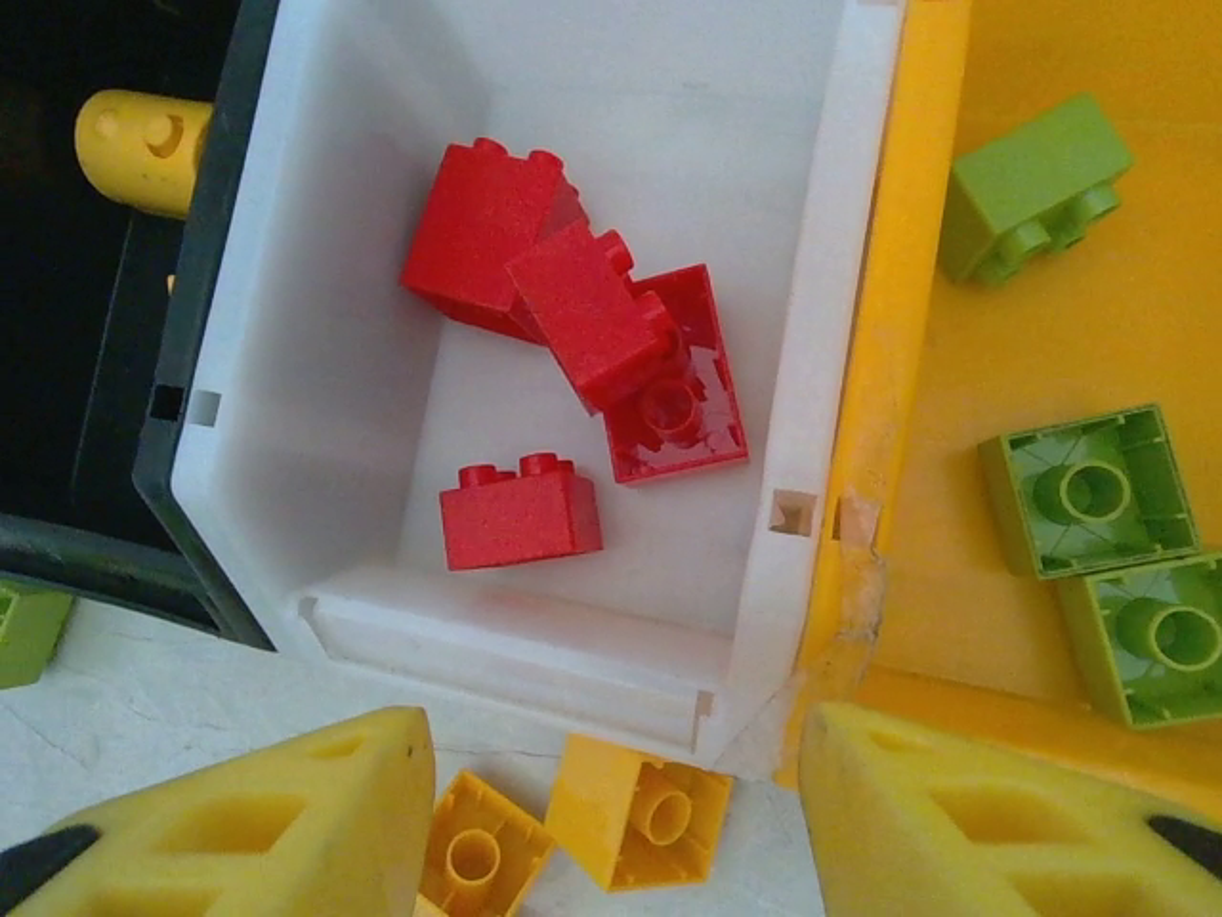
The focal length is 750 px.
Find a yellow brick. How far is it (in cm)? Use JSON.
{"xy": [144, 144], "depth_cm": 21.5}
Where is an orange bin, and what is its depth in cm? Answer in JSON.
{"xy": [917, 285], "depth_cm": 11.6}
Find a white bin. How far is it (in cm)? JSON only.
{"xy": [821, 191], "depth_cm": 12.3}
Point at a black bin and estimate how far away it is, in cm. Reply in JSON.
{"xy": [77, 323], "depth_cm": 23.8}
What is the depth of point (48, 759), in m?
0.238
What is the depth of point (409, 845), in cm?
8.4
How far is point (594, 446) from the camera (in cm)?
20.6
